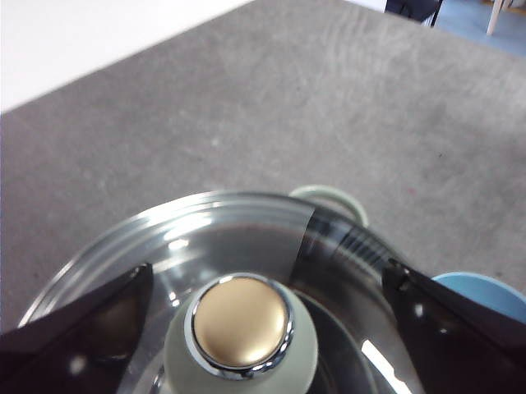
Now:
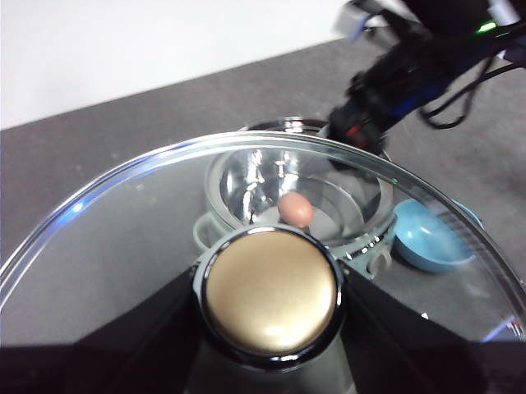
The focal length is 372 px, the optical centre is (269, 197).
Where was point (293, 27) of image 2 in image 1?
[146, 12]
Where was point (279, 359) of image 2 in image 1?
moved
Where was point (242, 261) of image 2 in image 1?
moved
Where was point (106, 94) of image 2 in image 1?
out of view
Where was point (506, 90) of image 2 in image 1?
[438, 61]
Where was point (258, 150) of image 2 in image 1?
moved
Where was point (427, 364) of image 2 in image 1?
on the gripper
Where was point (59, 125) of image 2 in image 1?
out of view
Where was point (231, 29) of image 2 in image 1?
[43, 28]
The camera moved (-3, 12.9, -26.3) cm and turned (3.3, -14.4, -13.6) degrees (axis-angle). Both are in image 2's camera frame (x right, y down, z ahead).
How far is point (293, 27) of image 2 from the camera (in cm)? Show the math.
In image 1: (146, 12)
Lens distortion: small
Corrected for the turn = (146, 12) rotated by (-3.3, 14.4, 13.6) degrees = (286, 32)
Disparity in x = 286 - 293 = -7 px, too small to triangulate
Depth by eye ~ 95.9 cm
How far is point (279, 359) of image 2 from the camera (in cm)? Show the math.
In image 1: it moved, so can't triangulate
Depth by eye ~ 8.8 cm
